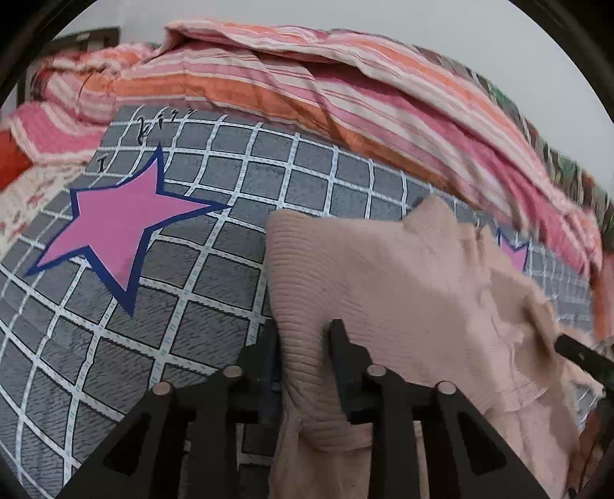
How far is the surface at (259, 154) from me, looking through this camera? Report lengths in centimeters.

21.0cm.

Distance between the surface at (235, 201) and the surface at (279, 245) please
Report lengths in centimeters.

9.2cm.

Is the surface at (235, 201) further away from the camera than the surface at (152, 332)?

Yes.

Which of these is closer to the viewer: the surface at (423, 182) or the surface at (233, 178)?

The surface at (233, 178).

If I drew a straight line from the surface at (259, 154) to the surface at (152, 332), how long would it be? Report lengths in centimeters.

18.4cm.

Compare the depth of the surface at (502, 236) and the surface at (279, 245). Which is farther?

The surface at (502, 236).

